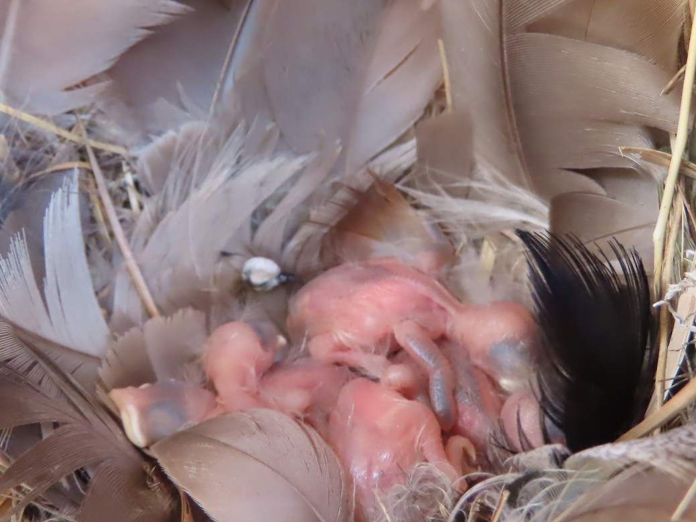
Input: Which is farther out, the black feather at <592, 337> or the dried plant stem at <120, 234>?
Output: the dried plant stem
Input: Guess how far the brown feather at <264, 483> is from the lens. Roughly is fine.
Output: 10 cm
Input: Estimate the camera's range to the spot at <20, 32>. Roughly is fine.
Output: 12 cm
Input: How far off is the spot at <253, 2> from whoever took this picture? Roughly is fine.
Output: 13 cm
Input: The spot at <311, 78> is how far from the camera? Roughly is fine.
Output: 13 cm
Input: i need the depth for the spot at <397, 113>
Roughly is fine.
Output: 13 cm
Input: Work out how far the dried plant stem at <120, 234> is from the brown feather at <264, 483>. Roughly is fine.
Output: 5 cm
